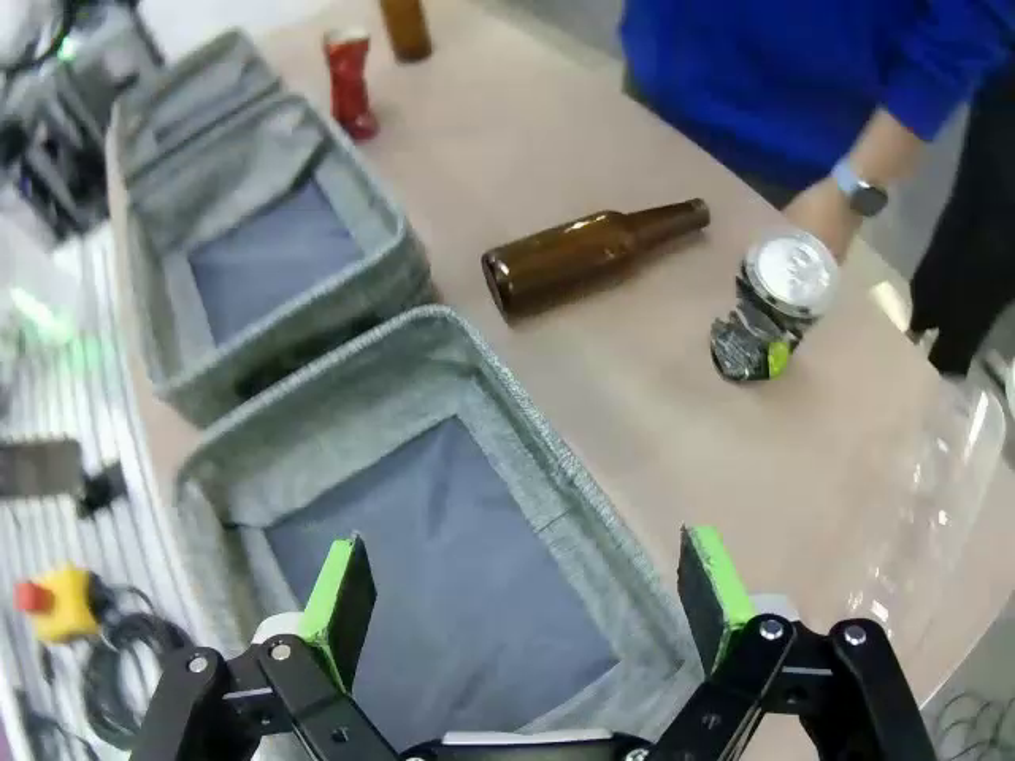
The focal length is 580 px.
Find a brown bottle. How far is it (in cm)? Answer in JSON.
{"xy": [527, 270], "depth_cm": 41.6}
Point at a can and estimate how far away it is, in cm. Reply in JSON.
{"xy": [787, 281], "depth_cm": 30.1}
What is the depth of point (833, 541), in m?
0.347
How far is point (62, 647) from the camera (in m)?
0.476
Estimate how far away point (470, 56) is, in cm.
65.8
